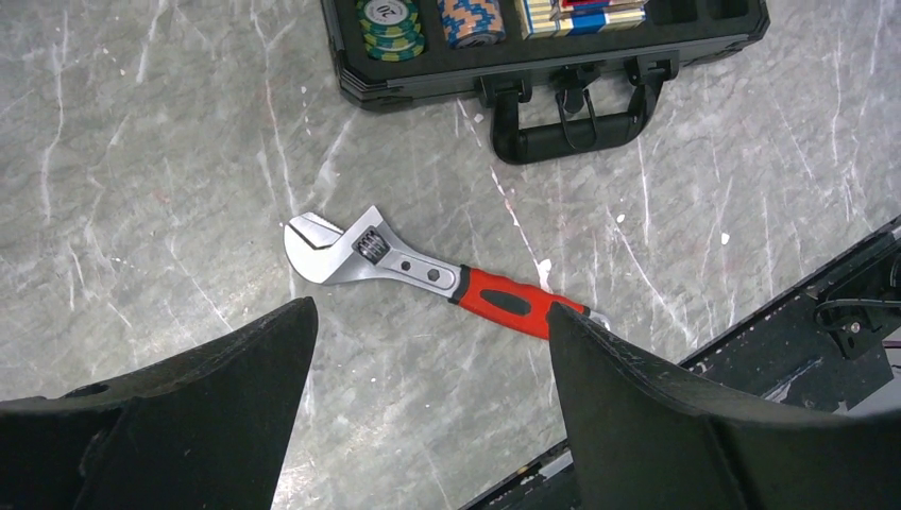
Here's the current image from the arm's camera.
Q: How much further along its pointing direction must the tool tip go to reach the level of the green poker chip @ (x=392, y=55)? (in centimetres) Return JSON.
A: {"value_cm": 19.4}
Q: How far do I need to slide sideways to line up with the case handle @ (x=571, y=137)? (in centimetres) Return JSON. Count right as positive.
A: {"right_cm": 9.4}
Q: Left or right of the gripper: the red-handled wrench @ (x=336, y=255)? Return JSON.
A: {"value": "left"}
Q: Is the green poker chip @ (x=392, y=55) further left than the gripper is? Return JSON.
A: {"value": true}
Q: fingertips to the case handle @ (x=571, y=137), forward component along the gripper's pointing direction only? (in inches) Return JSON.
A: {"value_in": 7.9}
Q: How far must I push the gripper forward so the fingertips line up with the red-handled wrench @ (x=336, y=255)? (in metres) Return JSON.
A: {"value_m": 0.113}
